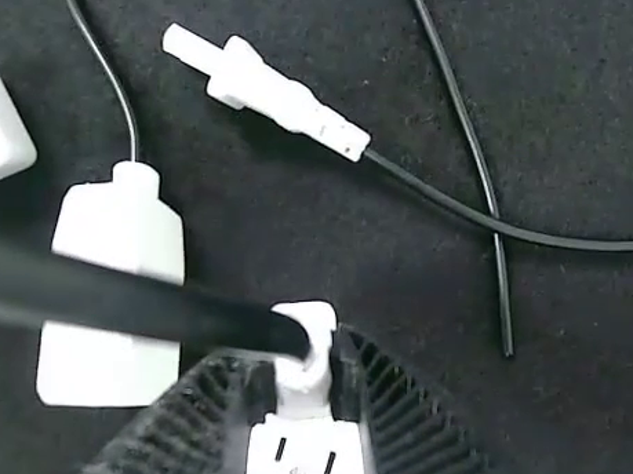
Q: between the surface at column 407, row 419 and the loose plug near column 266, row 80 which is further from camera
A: The loose plug near column 266, row 80
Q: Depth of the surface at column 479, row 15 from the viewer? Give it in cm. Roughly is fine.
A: 16 centimetres
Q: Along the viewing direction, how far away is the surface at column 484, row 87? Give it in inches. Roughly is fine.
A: 6 inches
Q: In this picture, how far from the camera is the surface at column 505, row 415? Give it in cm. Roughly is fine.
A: 16 centimetres
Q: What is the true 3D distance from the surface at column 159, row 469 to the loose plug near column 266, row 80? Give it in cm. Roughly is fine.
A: 9 centimetres
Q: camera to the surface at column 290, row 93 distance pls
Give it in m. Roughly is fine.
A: 0.15 metres
